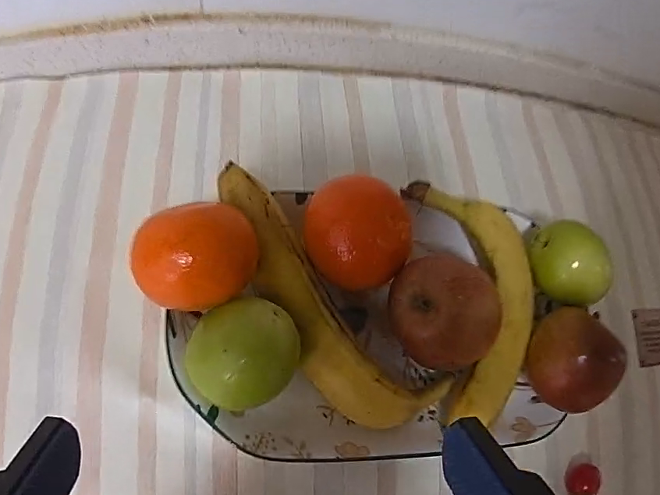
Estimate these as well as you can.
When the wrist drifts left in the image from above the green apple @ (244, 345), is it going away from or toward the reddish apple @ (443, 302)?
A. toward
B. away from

B

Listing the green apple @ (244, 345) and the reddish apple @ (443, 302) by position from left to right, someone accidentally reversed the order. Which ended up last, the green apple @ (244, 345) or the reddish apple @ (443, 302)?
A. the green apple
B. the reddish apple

A

